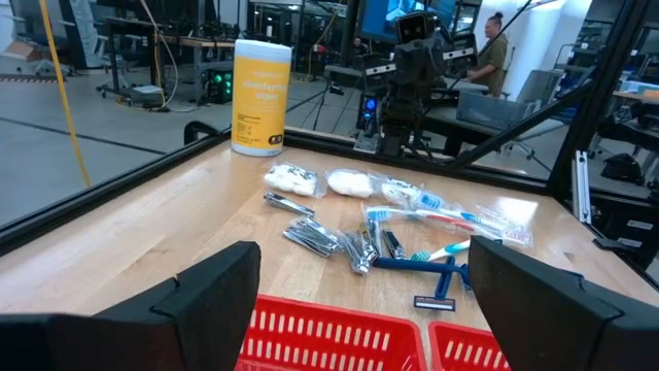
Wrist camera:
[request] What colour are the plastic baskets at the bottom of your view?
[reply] The plastic baskets are red.
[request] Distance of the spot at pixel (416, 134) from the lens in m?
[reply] Roughly 0.732 meters
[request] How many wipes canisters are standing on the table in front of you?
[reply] There is one wipes canister on the table.
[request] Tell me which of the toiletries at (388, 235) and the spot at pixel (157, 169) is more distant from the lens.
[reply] The spot at pixel (157, 169)
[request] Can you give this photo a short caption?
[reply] Toothbrushes, razors and small wrapped items lie on a wooden table in a robotics workspace.
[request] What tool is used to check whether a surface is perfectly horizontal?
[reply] A spirit level.
